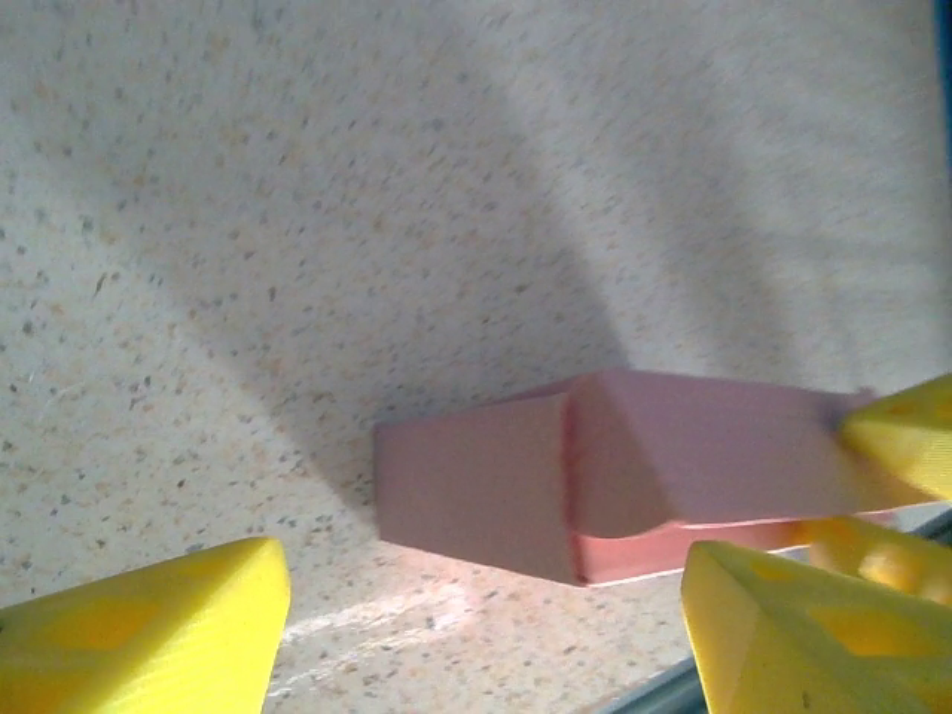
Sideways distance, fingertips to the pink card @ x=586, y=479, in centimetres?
right 2.2
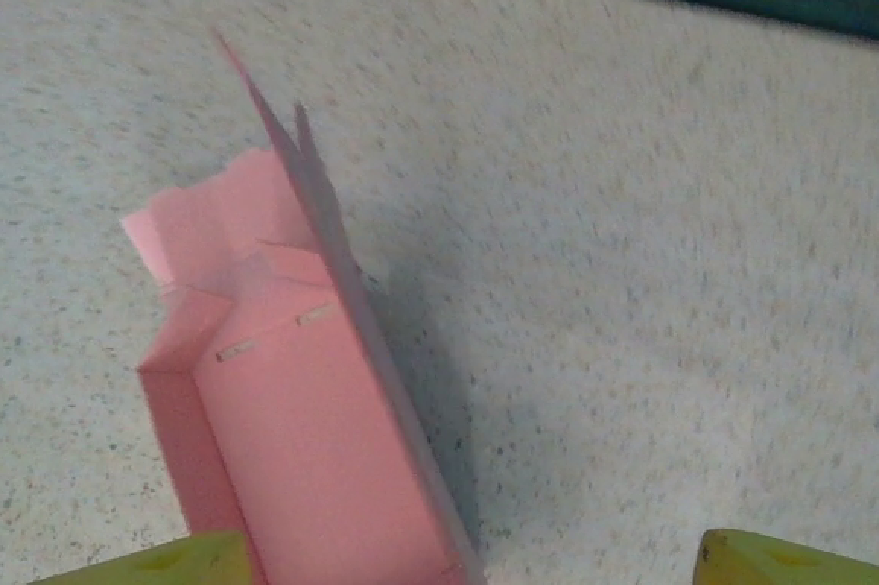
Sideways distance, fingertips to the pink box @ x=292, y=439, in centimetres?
left 8.6
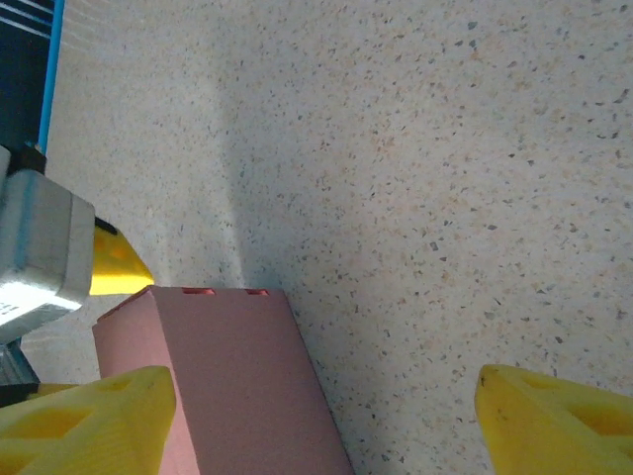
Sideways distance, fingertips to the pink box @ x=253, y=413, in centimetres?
left 3.2
